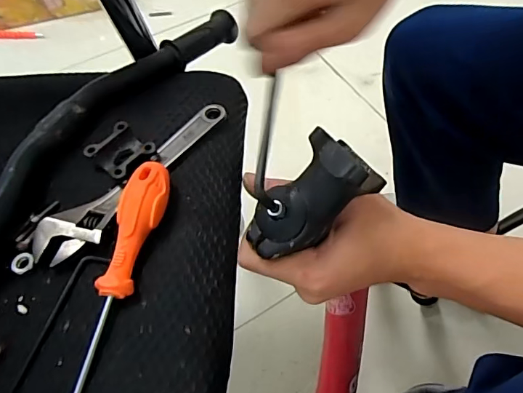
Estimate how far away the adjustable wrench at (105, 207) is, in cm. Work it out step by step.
Edge pixels: (31, 252), (226, 117)
Actual size across the line of sight ≈ 19.5 cm
Size in the image = sqrt((226 - 31)^2 + (252 - 117)^2) = 237 px
Focal length ≈ 440 px
Distance from the camera = focal length * actual size / size in the image = 440 * 19.5 / 237 = 36.2 cm
